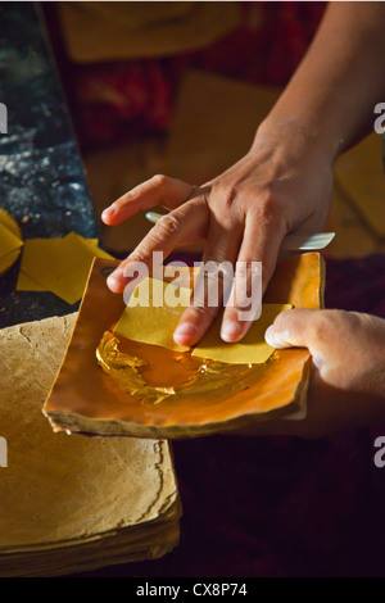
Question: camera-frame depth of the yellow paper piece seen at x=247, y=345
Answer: 51 centimetres

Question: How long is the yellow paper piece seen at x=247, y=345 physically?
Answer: 6 centimetres

